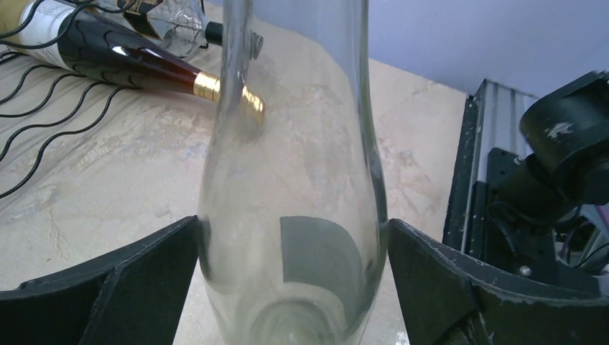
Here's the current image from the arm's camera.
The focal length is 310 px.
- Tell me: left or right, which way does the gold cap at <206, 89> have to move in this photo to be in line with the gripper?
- Right
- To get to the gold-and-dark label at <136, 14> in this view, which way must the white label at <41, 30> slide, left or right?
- Right
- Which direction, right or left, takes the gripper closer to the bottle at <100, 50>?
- Left
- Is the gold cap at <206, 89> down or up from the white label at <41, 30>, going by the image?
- Down
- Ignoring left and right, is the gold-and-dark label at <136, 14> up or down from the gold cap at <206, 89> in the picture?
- Up
